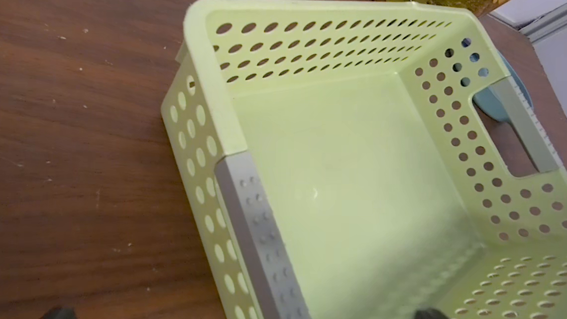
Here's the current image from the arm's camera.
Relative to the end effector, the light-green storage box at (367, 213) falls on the right.
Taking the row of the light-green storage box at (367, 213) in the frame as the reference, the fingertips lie below it.
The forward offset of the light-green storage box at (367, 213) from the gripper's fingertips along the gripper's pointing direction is 146 millimetres.
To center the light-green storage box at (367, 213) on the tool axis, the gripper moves 95 millimetres to the right and 91 millimetres down.
